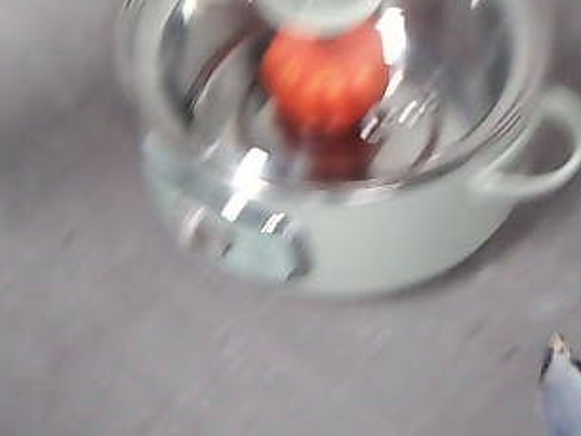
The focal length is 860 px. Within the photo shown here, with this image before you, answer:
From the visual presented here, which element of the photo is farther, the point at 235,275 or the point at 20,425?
the point at 235,275

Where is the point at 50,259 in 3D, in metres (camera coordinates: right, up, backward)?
(-0.165, -0.029, -0.583)

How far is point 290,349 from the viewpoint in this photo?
1.761 ft

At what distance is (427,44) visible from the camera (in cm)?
57.2

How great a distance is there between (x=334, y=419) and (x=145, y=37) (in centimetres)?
25.5

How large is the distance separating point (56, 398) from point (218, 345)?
0.348 feet

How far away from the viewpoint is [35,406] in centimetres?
53.0

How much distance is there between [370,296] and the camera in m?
0.551

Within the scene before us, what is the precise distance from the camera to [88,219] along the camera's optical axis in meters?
0.597

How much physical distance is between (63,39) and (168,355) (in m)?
0.293

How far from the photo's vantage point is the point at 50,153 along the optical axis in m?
0.629

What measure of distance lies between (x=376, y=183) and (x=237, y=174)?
7.1 cm

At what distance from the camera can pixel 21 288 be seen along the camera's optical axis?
0.573 metres

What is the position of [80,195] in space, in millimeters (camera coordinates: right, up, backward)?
(-150, 16, -608)

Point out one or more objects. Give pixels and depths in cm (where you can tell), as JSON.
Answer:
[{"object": "pot", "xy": [381, 250], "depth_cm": 47.5}, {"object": "lid", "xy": [458, 37]}, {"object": "orange pumpkin", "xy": [324, 80], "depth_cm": 51.0}]

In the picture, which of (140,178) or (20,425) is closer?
(20,425)

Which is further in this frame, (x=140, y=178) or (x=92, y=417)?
(x=140, y=178)

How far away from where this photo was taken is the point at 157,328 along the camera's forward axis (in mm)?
551
